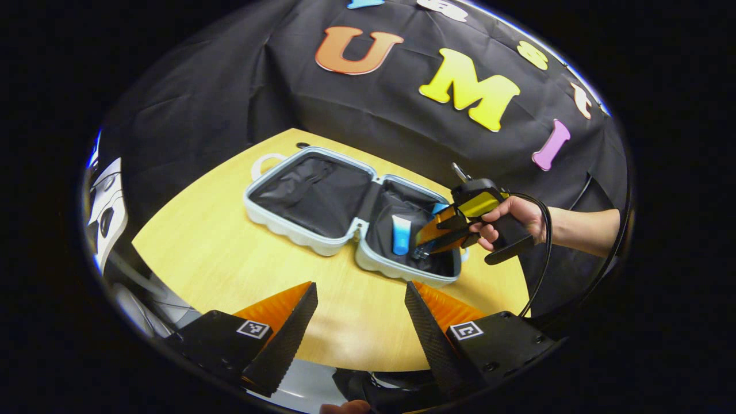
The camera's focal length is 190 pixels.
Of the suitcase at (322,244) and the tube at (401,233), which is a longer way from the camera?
tube
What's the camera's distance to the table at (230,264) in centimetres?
22.2
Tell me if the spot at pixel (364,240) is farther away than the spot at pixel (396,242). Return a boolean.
False
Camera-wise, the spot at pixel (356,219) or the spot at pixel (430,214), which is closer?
spot at pixel (356,219)
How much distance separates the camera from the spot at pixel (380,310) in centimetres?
26.8
